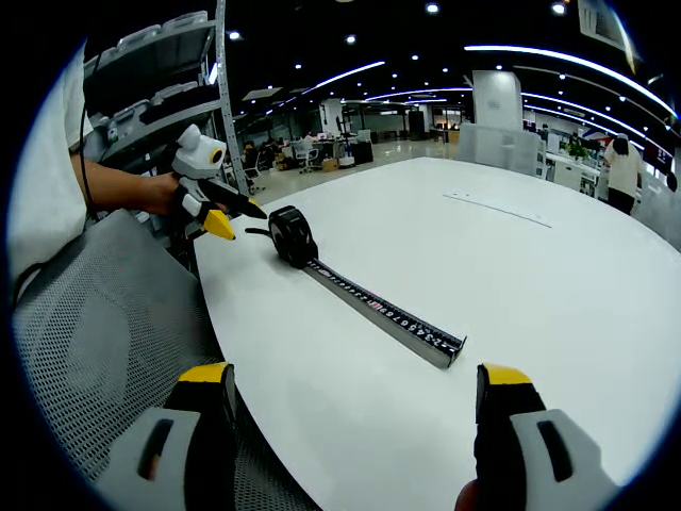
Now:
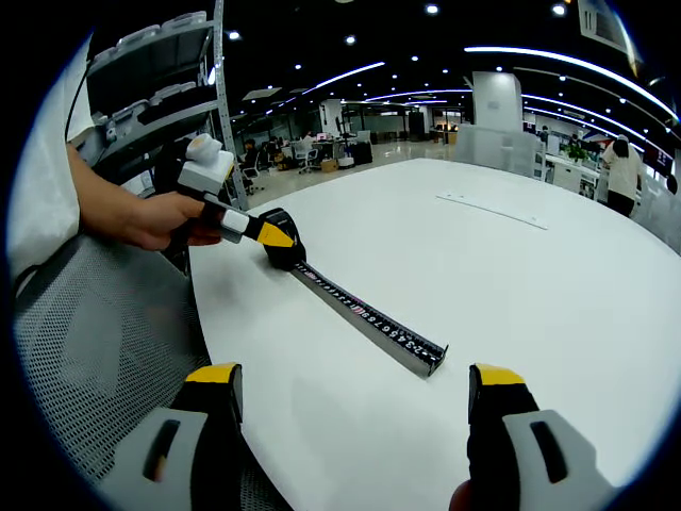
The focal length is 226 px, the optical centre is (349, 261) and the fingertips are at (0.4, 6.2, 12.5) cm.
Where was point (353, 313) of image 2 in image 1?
[371, 309]
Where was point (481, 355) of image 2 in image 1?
[496, 346]
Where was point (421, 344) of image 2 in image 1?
[440, 336]
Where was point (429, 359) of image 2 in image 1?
[448, 350]
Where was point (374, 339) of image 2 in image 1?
[392, 333]
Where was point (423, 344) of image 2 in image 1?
[441, 337]
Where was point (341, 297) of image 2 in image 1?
[357, 293]
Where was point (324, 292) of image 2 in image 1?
[339, 289]
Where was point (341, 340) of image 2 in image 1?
[358, 336]
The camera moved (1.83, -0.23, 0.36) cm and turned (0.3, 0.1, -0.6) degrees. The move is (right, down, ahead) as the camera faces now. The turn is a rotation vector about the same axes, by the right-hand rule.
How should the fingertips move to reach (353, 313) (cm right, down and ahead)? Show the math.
Match in image 1: (371, 309)
Lens distortion: small
Without the rotation = (371, 309) rotated by (-0.3, -0.1, 0.6) degrees = (370, 310)
Disparity in x = 370 - 353 = 17 px
Pixels from centre = 370 - 349 = 21 px
Depth = (focal length * move right - pixels from centre * move ahead) / disparity = (226 * 1.83 - 21 * 0.36) / 17 = (413.58 - 7.56) / 17 = 406.02 / 17 = 23.9 cm
Right of the camera = (x - centre x) * depth / focal length = (353 - 349) * 23.9 / 226 = 0.4 cm
Down from the camera = (y - centre y) * depth / focal length = (313 - 261) * 23.9 / 226 = 5.5 cm
From the fingertips = (right, down, depth) - fingertips = (0.4, 5.5, 23.9) - (0.4, 6.2, 12.5) = (0.0, -0.7, 11.4) cm
Would the fingertips close on that exact spot? no
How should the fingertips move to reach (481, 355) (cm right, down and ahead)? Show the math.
Match in image 1: (496, 346)
Lens distortion: too large to triangulate
Estimated depth: about 17.8 cm
Right of the camera: about 12.8 cm
Down from the camera: about 9.1 cm
From the fingertips = (right, down, depth) - fingertips = (12.8, 9.1, 17.8) - (0.4, 6.2, 12.5) = (12.4, 2.9, 5.3) cm
Would the fingertips close on that exact spot? no
